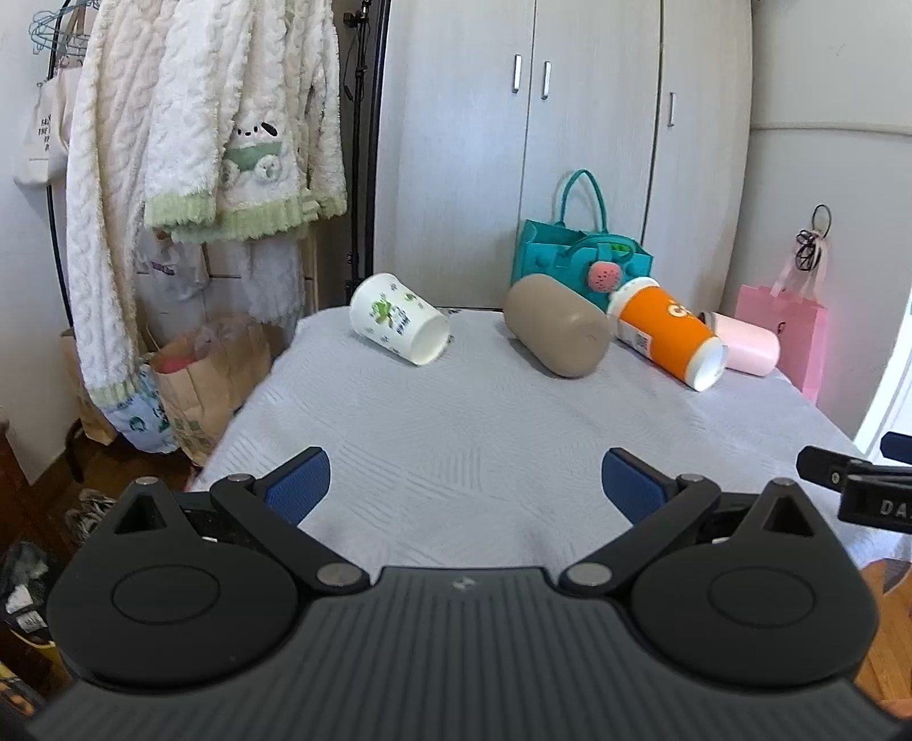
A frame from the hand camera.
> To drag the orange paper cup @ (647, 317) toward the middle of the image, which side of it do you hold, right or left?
left
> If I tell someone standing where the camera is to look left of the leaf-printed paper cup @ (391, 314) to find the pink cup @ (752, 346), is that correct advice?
no
